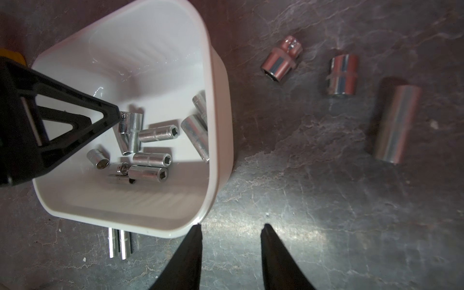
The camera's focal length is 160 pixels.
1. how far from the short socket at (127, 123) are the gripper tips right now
approx. 186 millimeters
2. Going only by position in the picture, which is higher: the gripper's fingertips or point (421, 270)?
the gripper's fingertips
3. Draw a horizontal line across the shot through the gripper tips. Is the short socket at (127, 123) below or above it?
above
